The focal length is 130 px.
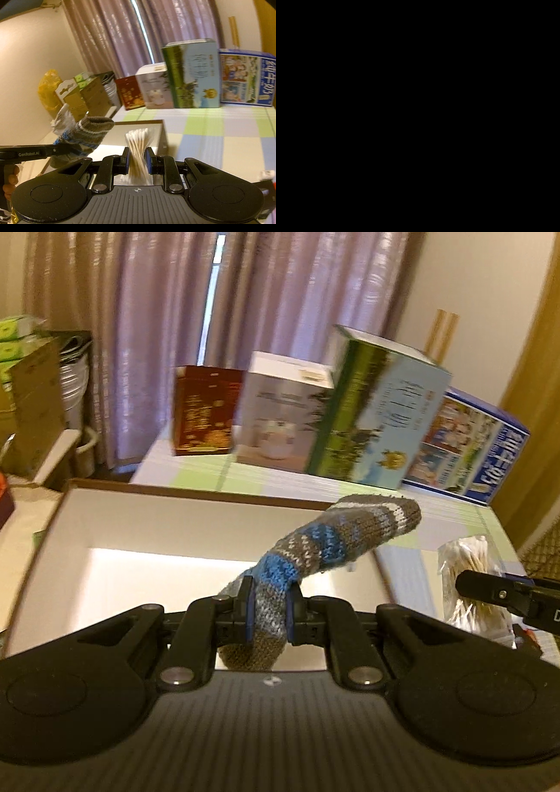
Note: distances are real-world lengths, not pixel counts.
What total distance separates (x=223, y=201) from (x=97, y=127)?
190mm

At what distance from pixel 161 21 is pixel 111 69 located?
90.9 cm

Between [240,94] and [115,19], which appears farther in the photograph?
[115,19]

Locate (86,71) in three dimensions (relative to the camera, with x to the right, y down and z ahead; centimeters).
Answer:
(-76.1, -73.5, 175.7)

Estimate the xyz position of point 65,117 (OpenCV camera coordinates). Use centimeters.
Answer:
(-65.1, -1.7, 104.8)

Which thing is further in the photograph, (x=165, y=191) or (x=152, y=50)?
(x=152, y=50)

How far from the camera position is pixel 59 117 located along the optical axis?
3.285 ft

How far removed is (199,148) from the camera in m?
0.359

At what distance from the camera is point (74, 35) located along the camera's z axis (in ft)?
4.635

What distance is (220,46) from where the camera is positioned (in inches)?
37.05

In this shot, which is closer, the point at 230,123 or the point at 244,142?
the point at 244,142

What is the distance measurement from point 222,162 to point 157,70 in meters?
0.396

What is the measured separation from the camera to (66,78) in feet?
5.039

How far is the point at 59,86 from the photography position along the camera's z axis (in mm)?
1226

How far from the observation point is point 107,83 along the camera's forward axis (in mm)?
1443

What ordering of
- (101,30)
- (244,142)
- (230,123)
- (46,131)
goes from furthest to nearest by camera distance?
(46,131) → (101,30) → (230,123) → (244,142)

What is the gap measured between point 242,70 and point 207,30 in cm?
93.7

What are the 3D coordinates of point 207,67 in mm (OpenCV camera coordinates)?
(245, -182, 377)

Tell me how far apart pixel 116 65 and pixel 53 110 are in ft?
3.090

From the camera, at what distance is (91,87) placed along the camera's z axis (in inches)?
47.12

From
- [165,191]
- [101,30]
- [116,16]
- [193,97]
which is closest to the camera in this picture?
[165,191]

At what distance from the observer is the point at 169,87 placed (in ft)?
1.618

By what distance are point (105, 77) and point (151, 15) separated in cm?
88.6
